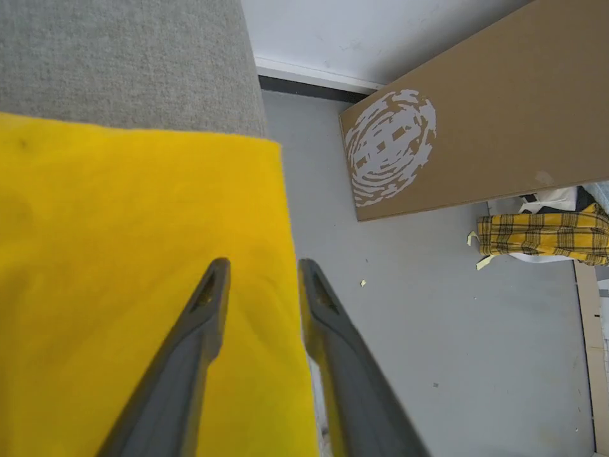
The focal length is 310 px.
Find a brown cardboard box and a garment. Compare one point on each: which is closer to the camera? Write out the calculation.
Brown cardboard box: at (532, 112), depth ≈ 41.1 cm
Garment: at (577, 235), depth ≈ 83.2 cm
Compare the depths: 41.1 < 83.2
Closer: brown cardboard box
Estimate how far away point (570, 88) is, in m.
0.38
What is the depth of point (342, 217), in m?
0.64
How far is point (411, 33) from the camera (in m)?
0.49
